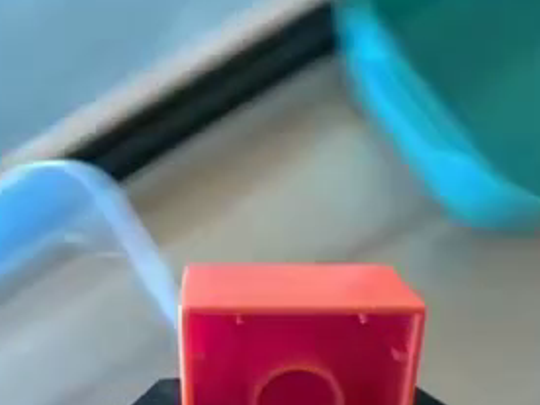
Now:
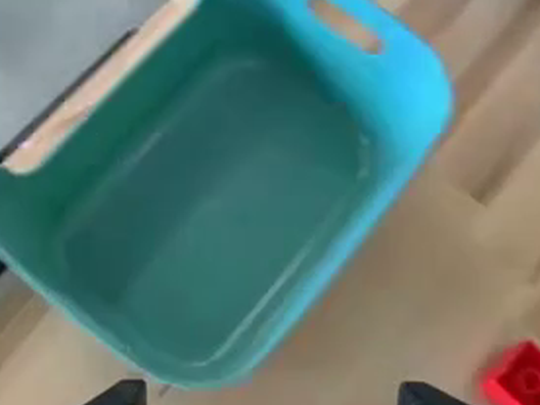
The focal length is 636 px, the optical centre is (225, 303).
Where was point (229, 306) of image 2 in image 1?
out of view
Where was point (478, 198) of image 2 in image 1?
out of view
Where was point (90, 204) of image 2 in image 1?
[419, 20]
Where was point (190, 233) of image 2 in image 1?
[524, 79]
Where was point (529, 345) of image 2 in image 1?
out of view
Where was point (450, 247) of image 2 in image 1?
out of view
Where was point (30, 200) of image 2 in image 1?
out of view
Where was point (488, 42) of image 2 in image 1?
out of view
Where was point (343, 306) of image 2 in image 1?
out of view
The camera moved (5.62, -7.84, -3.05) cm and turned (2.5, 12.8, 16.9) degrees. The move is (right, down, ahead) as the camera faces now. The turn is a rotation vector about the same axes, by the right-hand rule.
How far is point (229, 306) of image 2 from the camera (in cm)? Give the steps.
Match in image 1: out of view, so can't triangulate
Depth: about 33.9 cm
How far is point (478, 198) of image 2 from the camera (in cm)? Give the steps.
Match in image 1: out of view, so can't triangulate
Depth: about 36.6 cm
